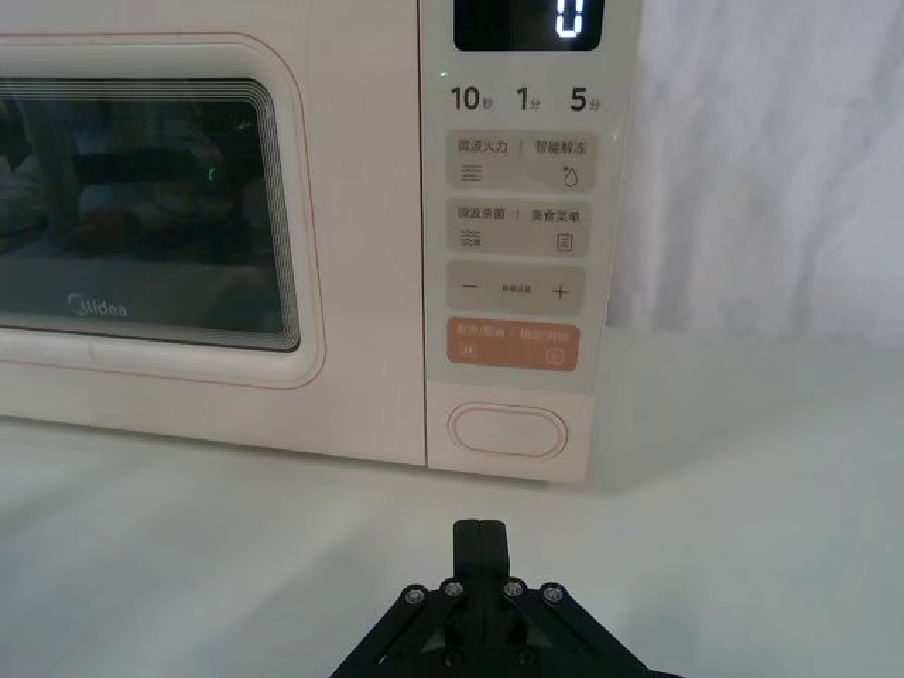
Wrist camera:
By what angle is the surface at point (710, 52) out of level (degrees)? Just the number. 88
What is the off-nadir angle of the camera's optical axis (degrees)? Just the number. 65
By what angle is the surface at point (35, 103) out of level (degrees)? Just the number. 85
